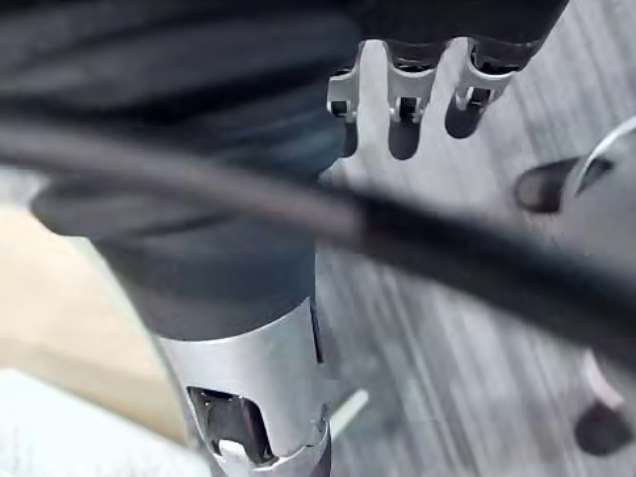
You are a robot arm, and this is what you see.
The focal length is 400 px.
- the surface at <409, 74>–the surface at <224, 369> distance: 113 mm
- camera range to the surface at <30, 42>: 41 mm
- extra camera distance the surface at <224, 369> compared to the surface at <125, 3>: 50 mm
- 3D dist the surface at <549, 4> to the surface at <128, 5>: 67 mm
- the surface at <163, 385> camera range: 287 mm
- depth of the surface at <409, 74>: 139 mm
